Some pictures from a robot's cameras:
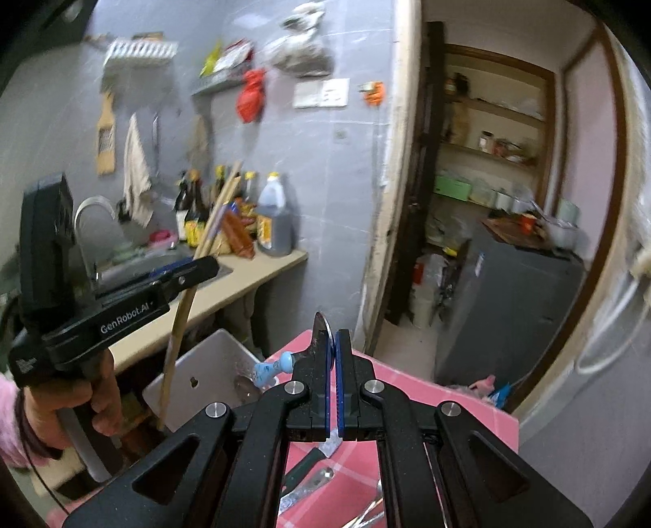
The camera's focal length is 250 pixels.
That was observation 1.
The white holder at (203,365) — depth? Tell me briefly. About 225 mm from the camera.
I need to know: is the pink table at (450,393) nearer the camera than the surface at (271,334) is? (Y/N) Y
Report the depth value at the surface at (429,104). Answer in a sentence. It's about 1055 mm away.
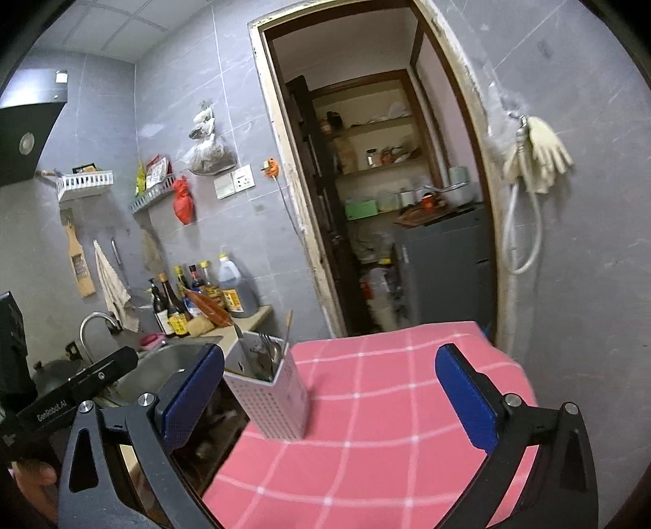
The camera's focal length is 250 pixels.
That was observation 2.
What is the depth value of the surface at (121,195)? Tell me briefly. Somewhere near 812 mm.
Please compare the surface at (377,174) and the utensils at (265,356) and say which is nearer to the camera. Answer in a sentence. The utensils at (265,356) are closer to the camera.
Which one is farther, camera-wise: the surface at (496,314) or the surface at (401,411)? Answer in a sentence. That would be the surface at (496,314).
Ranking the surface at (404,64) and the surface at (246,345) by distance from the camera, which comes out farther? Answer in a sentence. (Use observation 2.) It would be the surface at (404,64).
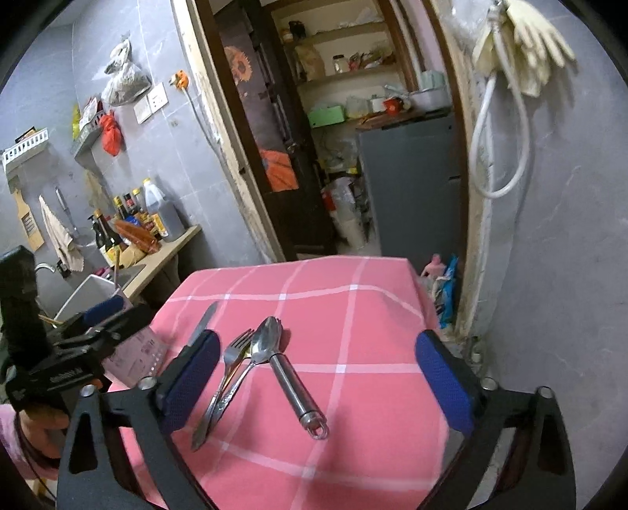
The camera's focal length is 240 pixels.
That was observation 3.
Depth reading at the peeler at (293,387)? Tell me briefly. 203 mm or so.
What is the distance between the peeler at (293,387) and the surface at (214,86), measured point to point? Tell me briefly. Straight line: 770 mm.
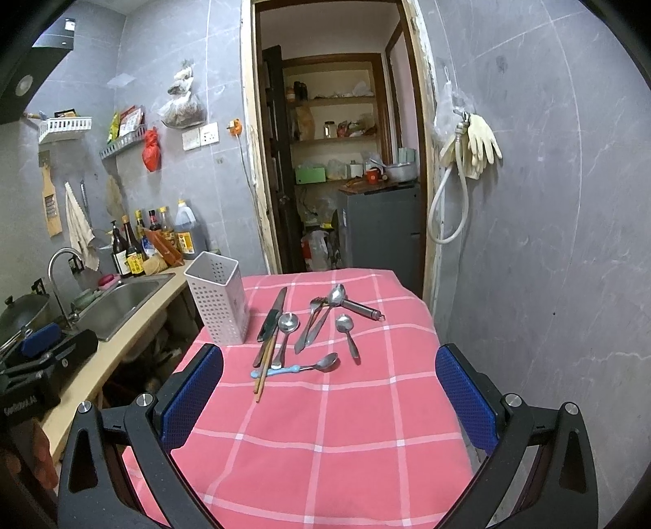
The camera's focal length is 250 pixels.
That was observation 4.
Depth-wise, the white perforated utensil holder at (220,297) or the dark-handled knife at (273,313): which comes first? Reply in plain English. The white perforated utensil holder, by the look of it.
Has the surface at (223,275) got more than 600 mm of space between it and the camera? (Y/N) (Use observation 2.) Y
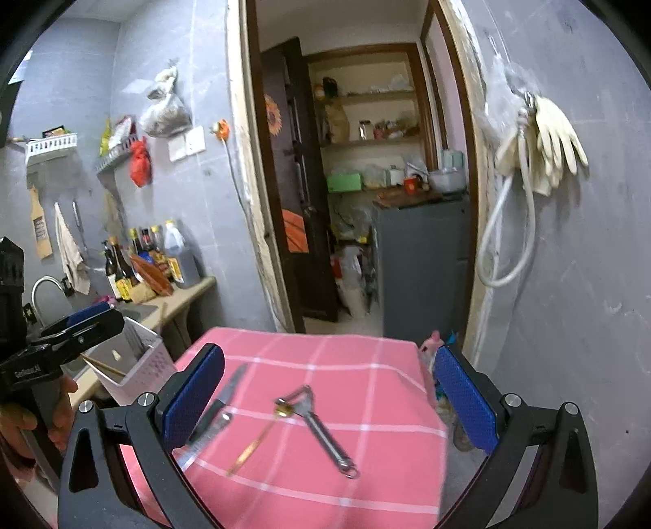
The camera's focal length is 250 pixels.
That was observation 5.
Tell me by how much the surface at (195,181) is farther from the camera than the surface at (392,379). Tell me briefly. 408 mm farther.
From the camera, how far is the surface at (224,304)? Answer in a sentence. It's about 918 mm away.
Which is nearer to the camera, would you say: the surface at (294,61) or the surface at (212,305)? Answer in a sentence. It's the surface at (212,305).
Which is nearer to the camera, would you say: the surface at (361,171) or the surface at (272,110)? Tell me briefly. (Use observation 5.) The surface at (272,110), I think.
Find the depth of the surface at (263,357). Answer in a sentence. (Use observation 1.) That's 1131 mm.
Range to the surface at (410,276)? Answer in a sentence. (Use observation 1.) It's about 1501 mm away.
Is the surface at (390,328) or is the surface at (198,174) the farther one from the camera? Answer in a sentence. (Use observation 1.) The surface at (390,328) is the farther one.
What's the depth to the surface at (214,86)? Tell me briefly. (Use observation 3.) Approximately 526 mm.
